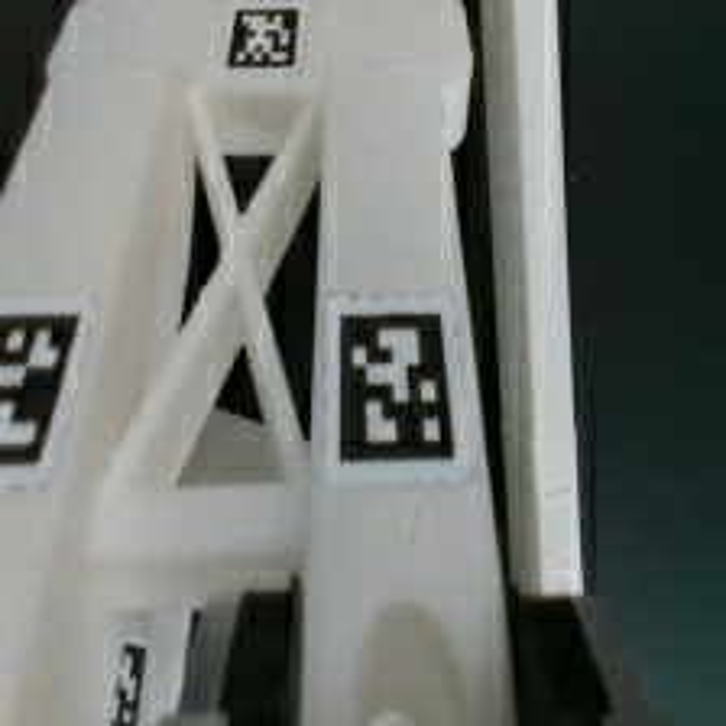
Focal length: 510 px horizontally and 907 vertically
The estimated depth of pixel [617, 59] from the camera is 26.2 centimetres.
From the lens, pixel [688, 594] is about 30.1 centimetres away.
Measured from the camera, pixel [562, 345] is 23.3 centimetres away.
Looking through the camera, pixel [562, 215] is about 22.8 centimetres away.
From where the picture was taken, pixel [649, 491] is about 28.8 centimetres away.
Between pixel [688, 594] and pixel [649, 491], the distance is 4.9 centimetres.
